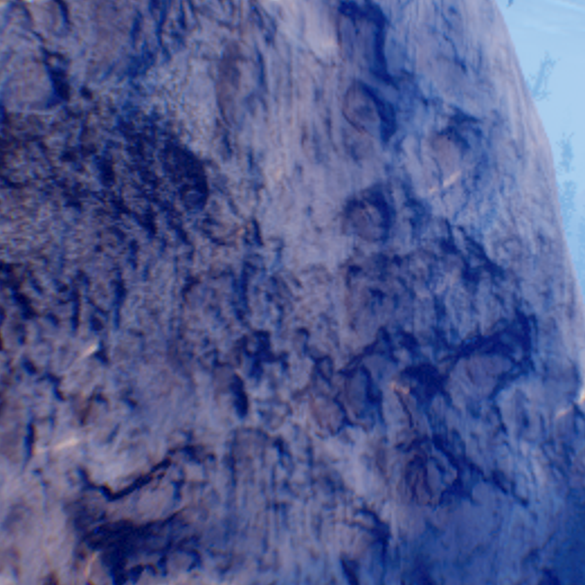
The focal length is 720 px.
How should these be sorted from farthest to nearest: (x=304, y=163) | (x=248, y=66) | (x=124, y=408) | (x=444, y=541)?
1. (x=444, y=541)
2. (x=304, y=163)
3. (x=248, y=66)
4. (x=124, y=408)

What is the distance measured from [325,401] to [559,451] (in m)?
2.23

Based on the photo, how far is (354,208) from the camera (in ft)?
17.6

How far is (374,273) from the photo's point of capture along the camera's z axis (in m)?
5.44

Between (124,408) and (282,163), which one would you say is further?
(282,163)

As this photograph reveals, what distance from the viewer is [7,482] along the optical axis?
12.7 feet

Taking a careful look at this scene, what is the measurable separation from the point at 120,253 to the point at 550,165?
15.1ft

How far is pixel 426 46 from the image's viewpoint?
609 centimetres

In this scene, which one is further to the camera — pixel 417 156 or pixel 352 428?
pixel 417 156

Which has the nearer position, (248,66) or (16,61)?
(16,61)

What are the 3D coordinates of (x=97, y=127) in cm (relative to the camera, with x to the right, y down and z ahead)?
(-98, -89, 405)

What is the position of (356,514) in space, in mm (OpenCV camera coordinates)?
(510, 1572, 5348)

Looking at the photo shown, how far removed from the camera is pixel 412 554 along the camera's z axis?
5.61 metres

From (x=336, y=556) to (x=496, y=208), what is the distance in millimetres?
2987

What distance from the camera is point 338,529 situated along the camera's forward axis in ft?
17.3

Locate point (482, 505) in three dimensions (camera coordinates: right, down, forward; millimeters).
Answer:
(1563, 1704, 5779)

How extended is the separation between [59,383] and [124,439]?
470mm

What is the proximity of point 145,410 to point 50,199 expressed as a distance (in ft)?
4.20

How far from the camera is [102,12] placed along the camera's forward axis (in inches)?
158

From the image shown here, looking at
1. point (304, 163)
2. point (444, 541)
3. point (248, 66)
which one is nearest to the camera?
point (248, 66)

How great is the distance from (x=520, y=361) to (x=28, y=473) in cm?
384

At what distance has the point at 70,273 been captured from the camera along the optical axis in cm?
412

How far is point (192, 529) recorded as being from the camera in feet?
15.4
